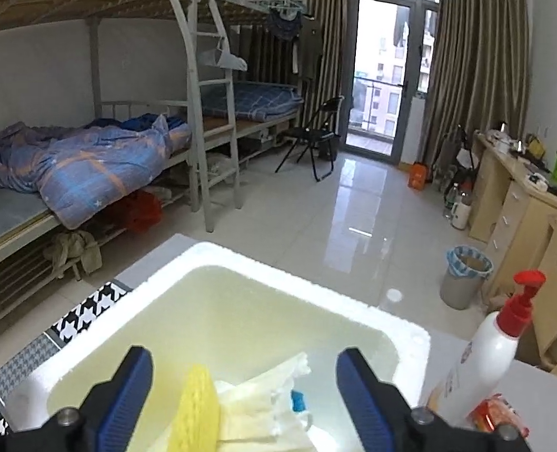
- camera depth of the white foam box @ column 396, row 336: 16.4 centimeters.
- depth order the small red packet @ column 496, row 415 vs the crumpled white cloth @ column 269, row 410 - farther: The small red packet.
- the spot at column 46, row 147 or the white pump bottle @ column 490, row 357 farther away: The spot at column 46, row 147.
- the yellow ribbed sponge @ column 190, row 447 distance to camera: 15.0 centimeters.
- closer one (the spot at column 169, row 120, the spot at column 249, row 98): The spot at column 169, row 120.
